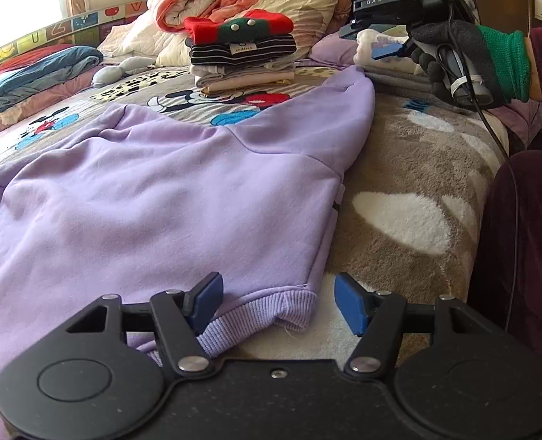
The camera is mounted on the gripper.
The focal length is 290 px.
> Am I right that point (337, 102) is closer to the camera than point (347, 251), or not? Yes or no?
no
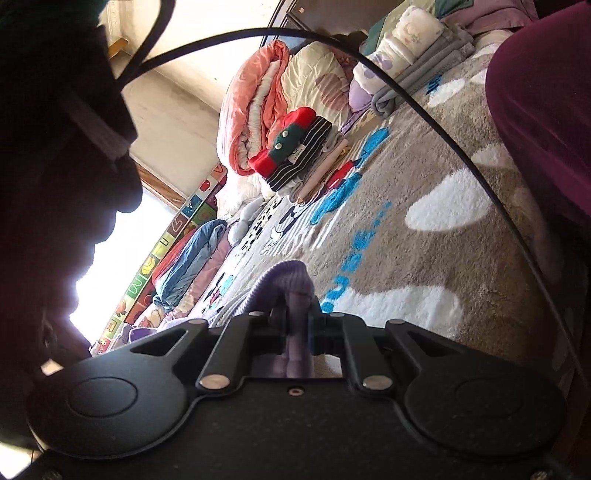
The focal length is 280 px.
> Am I right that point (187, 266) is closer to the camera than point (516, 245), or not? Yes or no?
no
